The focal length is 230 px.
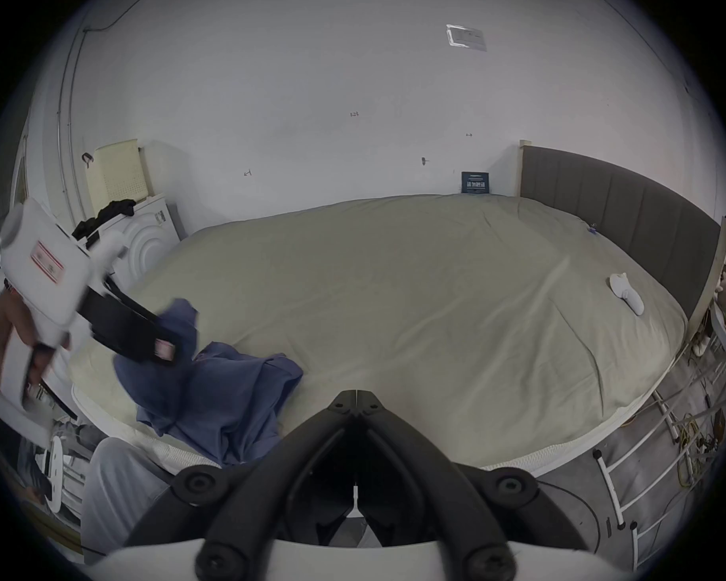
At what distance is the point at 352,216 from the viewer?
0.84m

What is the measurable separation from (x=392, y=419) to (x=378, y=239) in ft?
1.92

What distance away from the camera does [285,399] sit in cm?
25.5

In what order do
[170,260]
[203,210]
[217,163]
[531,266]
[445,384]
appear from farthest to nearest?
[203,210]
[217,163]
[170,260]
[531,266]
[445,384]

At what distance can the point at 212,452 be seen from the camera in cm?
17.3

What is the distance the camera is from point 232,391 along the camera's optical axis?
0.21 meters

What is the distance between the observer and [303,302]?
42.4 centimetres

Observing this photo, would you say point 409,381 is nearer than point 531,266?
Yes

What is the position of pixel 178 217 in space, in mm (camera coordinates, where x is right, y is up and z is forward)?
(-1290, 523, 1184)

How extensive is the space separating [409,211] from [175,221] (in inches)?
62.19

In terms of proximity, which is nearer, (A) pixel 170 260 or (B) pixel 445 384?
(B) pixel 445 384

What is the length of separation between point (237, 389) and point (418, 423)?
8.12 inches

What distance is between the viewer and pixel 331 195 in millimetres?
1168

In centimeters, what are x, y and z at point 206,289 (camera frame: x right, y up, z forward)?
(-42.8, 0.5, 52.0)

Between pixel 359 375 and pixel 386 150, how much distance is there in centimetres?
113.3

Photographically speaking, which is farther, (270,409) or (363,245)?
(363,245)

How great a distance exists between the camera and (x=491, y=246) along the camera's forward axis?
53.1 centimetres

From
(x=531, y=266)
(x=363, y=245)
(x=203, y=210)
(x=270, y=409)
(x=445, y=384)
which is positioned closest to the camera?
(x=270, y=409)

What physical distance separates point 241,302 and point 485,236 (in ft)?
2.16

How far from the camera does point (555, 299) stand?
34.1 centimetres

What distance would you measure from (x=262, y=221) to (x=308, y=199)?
0.30 meters

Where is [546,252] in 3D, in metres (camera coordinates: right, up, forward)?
(0.502, 0.107, 0.478)

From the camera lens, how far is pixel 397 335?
0.34 m
